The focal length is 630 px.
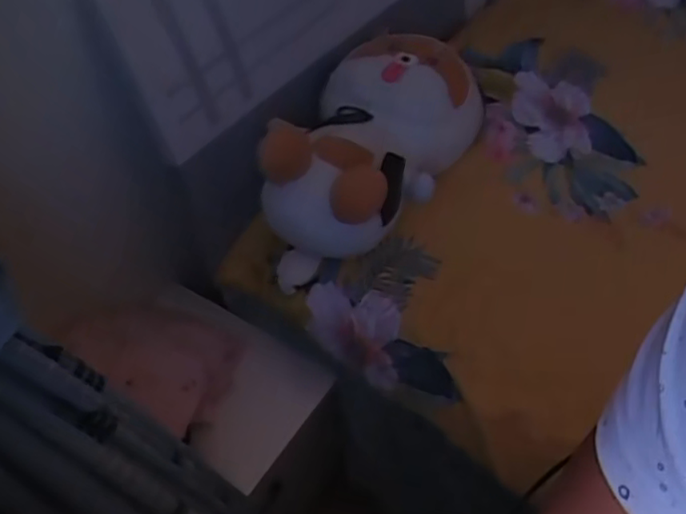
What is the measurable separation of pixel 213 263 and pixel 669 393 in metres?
0.83

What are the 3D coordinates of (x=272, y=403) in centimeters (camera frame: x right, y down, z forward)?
(-11.0, 22.8, 98.9)

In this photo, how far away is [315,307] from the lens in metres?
0.91

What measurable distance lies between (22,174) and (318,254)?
0.45 meters

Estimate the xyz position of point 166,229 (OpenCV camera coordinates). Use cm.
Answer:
(-26.1, -4.1, 93.9)

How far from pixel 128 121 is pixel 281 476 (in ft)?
1.96

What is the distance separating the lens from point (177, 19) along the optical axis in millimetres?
831

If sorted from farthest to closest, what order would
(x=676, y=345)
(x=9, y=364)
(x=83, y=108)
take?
(x=83, y=108)
(x=9, y=364)
(x=676, y=345)

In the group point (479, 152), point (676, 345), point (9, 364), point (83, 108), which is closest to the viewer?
point (676, 345)

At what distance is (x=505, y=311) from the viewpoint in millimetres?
956

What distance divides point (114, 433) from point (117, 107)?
0.44m

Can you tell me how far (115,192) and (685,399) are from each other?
2.747 ft

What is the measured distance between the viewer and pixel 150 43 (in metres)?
0.83

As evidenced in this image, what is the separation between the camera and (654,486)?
22.5cm

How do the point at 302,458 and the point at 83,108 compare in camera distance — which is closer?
the point at 83,108

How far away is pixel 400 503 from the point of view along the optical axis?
1104 mm

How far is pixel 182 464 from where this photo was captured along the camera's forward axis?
73.2cm

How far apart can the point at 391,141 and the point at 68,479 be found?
618 mm

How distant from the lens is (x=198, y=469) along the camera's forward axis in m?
0.77

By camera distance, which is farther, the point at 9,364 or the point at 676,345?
the point at 9,364

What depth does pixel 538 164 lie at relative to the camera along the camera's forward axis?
3.290 feet

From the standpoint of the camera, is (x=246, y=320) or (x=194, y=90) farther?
(x=246, y=320)

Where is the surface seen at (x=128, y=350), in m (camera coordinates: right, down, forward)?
(-0.318, 0.138, 0.941)
